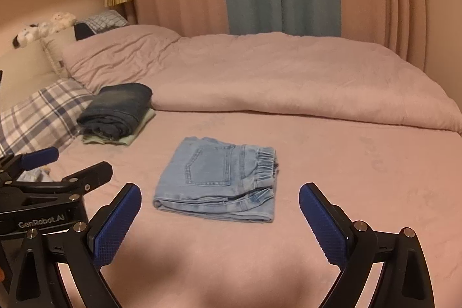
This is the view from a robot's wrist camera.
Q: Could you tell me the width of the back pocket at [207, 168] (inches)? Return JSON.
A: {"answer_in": 3.6}
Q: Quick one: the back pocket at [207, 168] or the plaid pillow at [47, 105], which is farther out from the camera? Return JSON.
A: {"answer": "plaid pillow"}
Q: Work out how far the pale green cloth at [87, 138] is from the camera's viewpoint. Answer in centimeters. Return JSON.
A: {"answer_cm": 56.3}
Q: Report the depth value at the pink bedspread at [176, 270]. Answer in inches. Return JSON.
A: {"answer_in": 9.5}
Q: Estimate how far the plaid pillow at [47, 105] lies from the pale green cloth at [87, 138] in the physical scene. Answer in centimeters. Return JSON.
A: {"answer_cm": 26.2}
